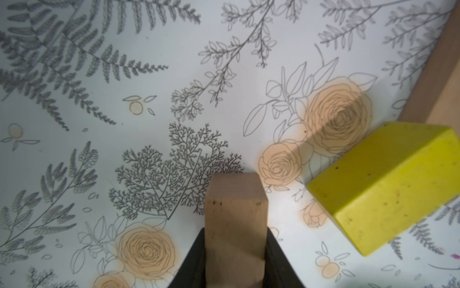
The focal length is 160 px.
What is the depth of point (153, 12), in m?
0.084
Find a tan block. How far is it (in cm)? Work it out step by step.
Location: (235, 199)
Edge pixels: (204, 230), (266, 230)
Apparent size = 266 - 204 = 62 px
True size ≈ 2.8 cm
Depth = focal length * true size / apparent size = 160 * 2.8 / 62 = 7.2 cm
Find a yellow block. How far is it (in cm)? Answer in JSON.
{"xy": [395, 177], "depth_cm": 7.2}
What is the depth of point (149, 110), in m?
0.093
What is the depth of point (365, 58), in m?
0.088
